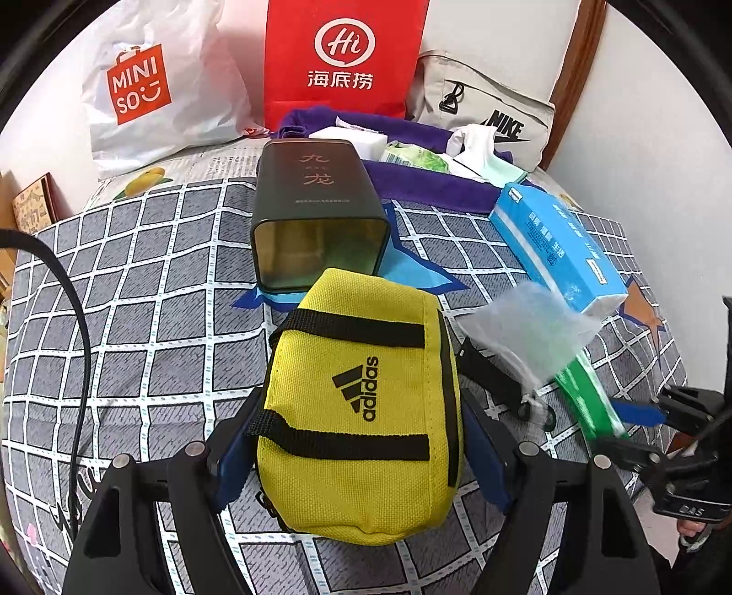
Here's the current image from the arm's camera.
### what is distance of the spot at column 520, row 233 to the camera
24.1 centimetres

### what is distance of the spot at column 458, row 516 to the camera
11.8 centimetres

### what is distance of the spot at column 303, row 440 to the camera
8.8 centimetres

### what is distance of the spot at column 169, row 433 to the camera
11.6 centimetres

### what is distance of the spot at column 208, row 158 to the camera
28.6 centimetres

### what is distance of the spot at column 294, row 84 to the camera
30.2 centimetres

